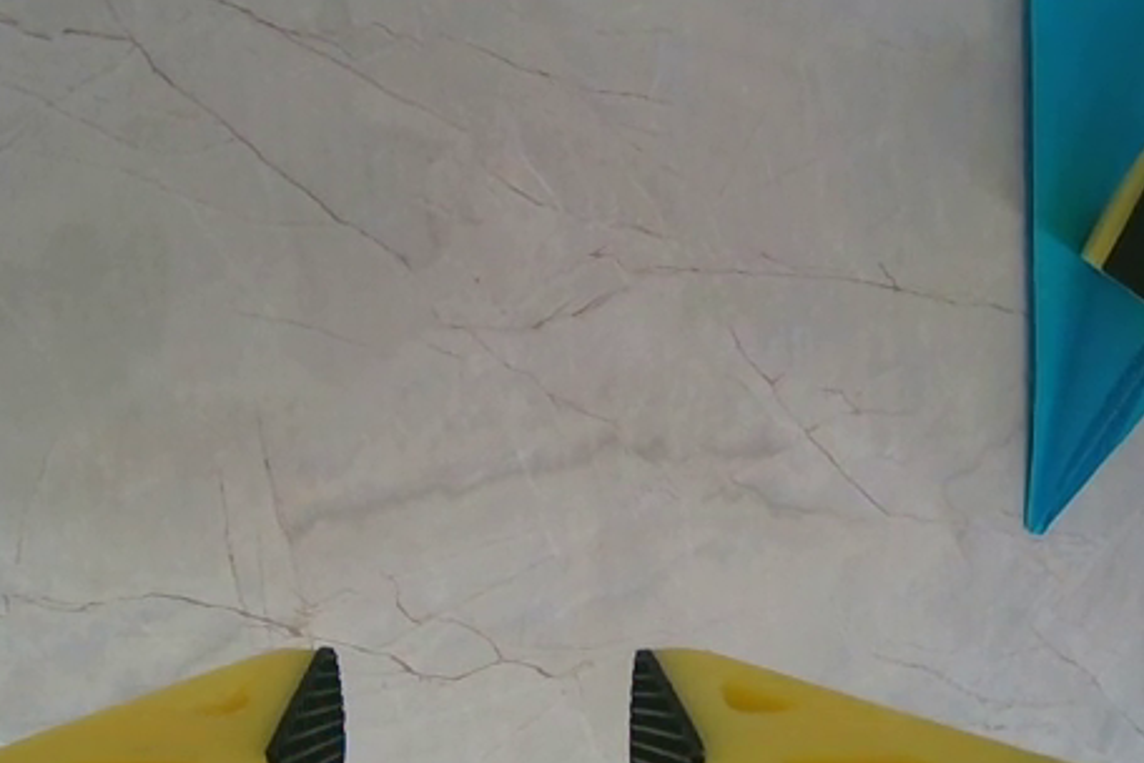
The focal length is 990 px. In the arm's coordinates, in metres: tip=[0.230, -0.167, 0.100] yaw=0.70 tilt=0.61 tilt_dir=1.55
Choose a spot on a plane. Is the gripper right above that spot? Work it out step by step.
Plane: pixel (1095, 174)
Where the gripper would land: (277, 530)
Offset right in the image ≈ 0.202 m
Offset up in the image ≈ 0.071 m
Image right, in the arm's axes = (cos(yaw), sin(yaw)) = (cos(0.70), sin(0.70)) = (0.765, 0.644)
Image up, in the arm's axes = (-sin(yaw), cos(yaw)) = (-0.644, 0.765)
Move = offset right × image right + offset up × image up = 0.202 × (0.765, 0.644) + 0.071 × (-0.644, 0.765) = (0.109, 0.184) m
Target = tip + move = (0.230, -0.167) + (0.109, 0.184) = (0.339, 0.017) m
Length of the move = √(0.109² + 0.184²) = 0.214 m
Lined up (within 0.02 m)? 0.214 ≥ 0.02, so no
